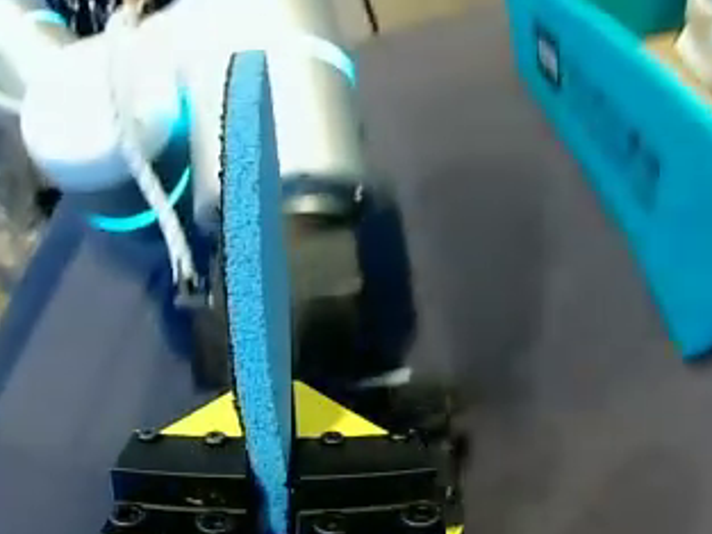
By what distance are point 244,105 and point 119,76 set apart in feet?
0.641

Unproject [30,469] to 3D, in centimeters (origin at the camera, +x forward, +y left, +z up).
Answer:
(31.1, 26.2, -18.4)

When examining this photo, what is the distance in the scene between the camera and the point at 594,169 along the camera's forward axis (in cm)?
34.4

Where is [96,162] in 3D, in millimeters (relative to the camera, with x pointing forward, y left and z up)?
(237, 145, 57)

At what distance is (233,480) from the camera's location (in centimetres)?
7.8

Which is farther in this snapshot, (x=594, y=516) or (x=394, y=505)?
(x=594, y=516)

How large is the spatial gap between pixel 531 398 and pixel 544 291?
0.078 metres

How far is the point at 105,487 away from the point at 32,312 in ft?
0.876

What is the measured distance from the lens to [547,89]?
15.67 inches

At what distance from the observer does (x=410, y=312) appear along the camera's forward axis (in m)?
0.335

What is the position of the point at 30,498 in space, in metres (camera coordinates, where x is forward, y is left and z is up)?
(0.291, 0.251, -0.202)

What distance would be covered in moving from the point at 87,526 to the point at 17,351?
243 mm

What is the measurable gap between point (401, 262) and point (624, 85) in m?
0.207

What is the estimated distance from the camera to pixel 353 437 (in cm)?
9.4

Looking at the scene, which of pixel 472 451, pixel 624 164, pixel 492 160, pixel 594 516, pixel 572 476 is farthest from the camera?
pixel 492 160

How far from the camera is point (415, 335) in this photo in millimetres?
321

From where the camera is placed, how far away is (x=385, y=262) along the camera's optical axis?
14.60 inches

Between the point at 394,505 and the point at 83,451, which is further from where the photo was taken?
the point at 83,451

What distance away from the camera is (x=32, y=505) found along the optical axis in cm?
28.7

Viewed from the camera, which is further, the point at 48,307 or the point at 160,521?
the point at 48,307

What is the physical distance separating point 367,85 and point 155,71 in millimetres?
364

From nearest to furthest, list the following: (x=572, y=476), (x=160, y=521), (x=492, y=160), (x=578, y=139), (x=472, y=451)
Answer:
1. (x=160, y=521)
2. (x=572, y=476)
3. (x=472, y=451)
4. (x=578, y=139)
5. (x=492, y=160)

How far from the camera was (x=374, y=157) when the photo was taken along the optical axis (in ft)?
1.512
